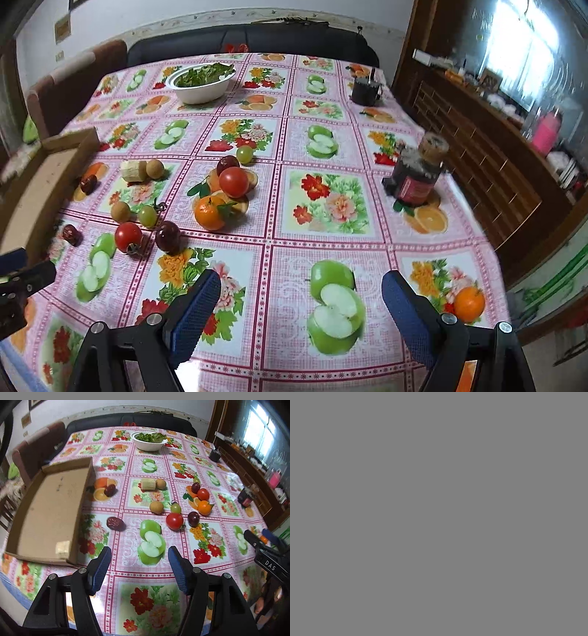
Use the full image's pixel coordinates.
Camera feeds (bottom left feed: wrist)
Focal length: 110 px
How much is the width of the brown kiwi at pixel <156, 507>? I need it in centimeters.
3
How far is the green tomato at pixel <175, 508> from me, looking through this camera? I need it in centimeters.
22
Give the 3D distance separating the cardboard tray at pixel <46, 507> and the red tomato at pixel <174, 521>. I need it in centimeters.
30
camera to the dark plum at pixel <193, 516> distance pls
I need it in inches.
8
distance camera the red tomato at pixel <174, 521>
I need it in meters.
0.19
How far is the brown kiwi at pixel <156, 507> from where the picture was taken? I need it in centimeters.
21
